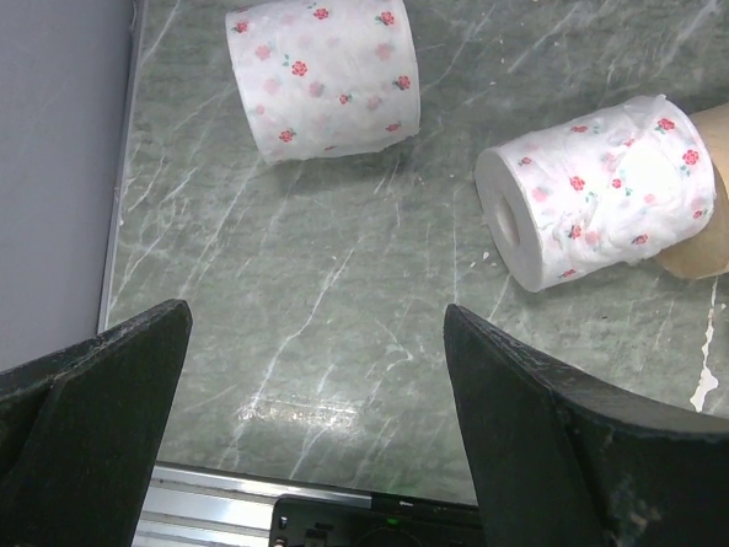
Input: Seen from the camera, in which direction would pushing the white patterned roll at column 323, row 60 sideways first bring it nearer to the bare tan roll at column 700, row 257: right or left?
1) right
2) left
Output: 1
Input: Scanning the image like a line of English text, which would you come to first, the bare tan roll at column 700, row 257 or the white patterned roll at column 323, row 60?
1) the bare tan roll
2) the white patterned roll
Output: 2
